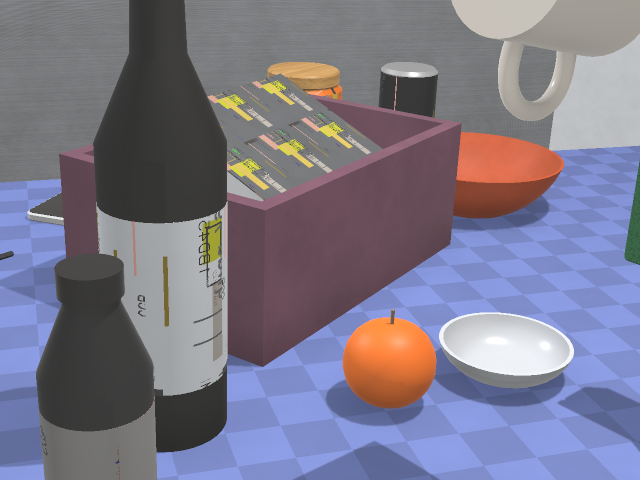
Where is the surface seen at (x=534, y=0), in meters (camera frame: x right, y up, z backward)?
(0.096, 0.107, -0.424)

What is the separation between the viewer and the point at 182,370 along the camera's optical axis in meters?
0.563

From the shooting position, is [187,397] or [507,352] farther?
[507,352]

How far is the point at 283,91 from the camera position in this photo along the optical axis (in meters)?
0.854

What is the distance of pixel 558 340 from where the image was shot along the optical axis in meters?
0.695

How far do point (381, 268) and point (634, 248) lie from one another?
24.8 centimetres

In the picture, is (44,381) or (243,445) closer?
(44,381)

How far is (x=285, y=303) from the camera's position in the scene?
2.256 ft

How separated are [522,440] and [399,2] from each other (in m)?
0.950

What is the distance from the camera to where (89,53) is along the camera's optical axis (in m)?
1.318

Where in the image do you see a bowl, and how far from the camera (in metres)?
(505, 349), 0.711 metres

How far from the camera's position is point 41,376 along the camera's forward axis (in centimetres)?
42.5

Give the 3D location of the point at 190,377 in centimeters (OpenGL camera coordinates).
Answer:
(-7.7, -8.2, -56.7)

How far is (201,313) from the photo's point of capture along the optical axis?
1.826 ft

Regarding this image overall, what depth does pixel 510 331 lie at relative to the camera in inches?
28.34

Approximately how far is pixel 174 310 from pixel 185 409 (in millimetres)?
67

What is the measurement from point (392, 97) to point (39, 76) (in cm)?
52.7

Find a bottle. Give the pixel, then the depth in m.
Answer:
(95, 380), 0.416 m

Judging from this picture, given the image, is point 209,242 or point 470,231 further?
point 470,231
